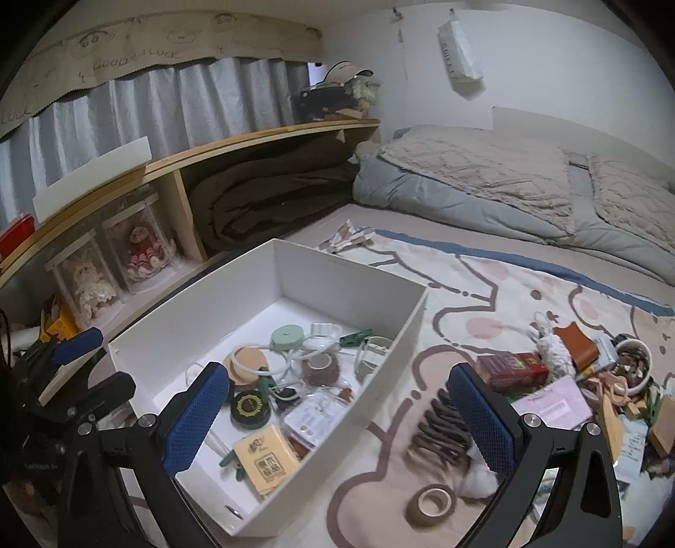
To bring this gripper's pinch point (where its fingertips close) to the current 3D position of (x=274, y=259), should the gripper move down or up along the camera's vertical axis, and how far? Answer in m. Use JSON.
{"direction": "up", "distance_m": 0.089}

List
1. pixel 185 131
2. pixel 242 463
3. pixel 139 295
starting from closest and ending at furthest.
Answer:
pixel 242 463, pixel 139 295, pixel 185 131

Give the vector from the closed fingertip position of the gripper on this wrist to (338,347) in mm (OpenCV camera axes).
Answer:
(-2, 38, 206)

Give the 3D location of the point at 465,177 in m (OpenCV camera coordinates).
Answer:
(0.392, -0.353, 0.691)

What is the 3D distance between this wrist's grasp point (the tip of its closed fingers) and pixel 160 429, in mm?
91

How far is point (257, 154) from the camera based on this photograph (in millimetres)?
686

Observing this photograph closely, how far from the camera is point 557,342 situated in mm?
261

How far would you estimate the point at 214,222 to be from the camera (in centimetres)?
51.2

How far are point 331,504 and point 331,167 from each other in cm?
84.1

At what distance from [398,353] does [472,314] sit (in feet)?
0.73

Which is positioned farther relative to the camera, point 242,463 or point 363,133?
point 363,133

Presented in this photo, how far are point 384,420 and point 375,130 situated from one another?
4.278 feet

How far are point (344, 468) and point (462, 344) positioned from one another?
0.784 feet

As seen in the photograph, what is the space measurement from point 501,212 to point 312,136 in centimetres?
69.4

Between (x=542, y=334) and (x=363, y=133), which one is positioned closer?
(x=542, y=334)

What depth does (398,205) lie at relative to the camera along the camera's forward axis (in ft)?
2.64

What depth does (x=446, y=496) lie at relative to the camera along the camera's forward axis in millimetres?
165

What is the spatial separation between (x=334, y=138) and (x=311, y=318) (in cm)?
74.3

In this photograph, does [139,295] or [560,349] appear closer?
[560,349]

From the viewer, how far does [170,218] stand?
571mm

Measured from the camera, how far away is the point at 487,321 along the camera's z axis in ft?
1.22

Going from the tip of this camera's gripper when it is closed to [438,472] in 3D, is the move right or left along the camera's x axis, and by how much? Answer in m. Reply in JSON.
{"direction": "right", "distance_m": 0.098}

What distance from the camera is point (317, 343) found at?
0.33m

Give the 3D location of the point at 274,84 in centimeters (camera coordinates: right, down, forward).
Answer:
(-29.7, -93.8, 88.2)

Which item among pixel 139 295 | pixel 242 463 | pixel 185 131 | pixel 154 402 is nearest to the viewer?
pixel 242 463

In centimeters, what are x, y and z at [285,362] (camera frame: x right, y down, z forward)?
(-7.6, 10.1, 34.8)

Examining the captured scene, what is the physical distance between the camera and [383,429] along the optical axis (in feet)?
0.84
